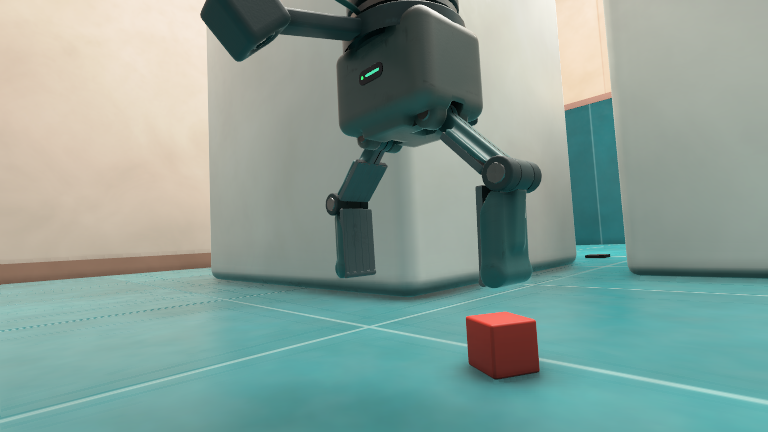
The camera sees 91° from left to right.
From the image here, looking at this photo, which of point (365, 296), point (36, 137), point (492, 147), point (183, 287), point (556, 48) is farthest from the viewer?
point (36, 137)

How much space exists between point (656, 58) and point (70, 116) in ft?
7.127

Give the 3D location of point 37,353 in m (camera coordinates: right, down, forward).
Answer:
(-0.339, 0.135, 0.374)

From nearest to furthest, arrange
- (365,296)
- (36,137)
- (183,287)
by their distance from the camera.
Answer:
(365,296), (183,287), (36,137)

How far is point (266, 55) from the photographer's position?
0.917 metres

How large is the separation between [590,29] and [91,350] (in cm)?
304.3

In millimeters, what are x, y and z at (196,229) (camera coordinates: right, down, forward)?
(-1005, 72, 2045)

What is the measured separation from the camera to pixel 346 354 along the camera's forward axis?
0.317 metres

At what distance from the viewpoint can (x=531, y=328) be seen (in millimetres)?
252

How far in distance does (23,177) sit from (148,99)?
24.92 inches

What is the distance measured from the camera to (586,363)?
26.6cm

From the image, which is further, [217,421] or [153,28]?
[153,28]

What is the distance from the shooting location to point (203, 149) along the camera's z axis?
2.105m

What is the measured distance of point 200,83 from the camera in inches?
83.61

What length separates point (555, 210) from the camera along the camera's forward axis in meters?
0.968

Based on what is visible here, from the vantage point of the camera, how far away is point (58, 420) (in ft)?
0.711

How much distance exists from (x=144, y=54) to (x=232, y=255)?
4.981ft

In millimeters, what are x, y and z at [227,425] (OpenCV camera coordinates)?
(-82, 110, 200)

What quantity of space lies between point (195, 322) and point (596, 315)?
482 mm

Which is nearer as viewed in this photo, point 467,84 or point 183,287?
point 467,84

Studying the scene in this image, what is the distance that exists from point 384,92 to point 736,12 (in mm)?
782

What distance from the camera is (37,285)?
1.348 metres
